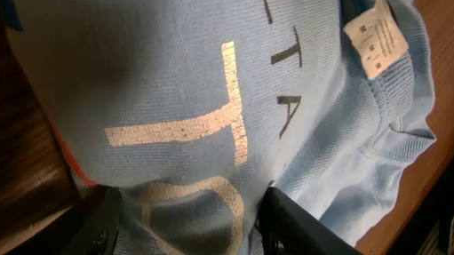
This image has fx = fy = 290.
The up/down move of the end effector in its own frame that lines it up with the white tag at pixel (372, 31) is 0.043 m up.
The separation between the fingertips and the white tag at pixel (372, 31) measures 0.102 m.
